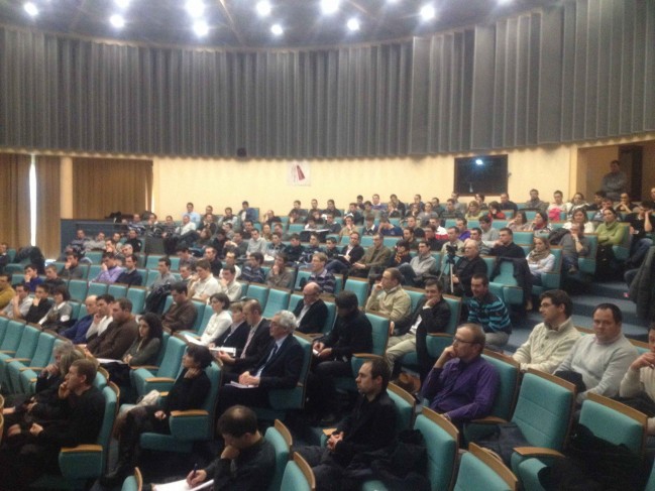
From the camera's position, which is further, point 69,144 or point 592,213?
point 69,144

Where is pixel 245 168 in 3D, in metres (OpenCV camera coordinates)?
(-1.83, -1.72, 14.40)

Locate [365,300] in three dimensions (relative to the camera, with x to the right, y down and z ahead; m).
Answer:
(0.37, 0.53, 6.14)

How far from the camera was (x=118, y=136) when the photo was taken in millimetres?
13602

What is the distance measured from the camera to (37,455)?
365 cm

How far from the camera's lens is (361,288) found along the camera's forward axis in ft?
20.3

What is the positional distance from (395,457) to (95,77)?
493 inches

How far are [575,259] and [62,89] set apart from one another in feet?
35.3

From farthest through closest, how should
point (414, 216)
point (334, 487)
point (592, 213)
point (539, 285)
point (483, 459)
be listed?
point (414, 216)
point (592, 213)
point (539, 285)
point (334, 487)
point (483, 459)

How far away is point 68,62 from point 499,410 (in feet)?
40.6

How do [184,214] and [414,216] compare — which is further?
[184,214]

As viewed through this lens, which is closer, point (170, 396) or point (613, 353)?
point (613, 353)

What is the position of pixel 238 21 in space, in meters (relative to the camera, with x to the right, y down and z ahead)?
(-1.67, -4.22, 12.12)

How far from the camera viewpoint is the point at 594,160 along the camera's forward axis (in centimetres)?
1052

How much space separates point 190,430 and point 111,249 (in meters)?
6.31

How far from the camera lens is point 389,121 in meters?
12.8

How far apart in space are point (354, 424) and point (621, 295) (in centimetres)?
437

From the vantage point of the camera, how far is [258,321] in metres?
4.86

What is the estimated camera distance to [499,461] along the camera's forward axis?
224 cm

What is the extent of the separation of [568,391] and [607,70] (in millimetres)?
7529

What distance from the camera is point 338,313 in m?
4.75

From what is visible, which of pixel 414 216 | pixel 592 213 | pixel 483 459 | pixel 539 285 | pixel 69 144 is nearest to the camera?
pixel 483 459

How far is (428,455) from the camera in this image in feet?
9.07
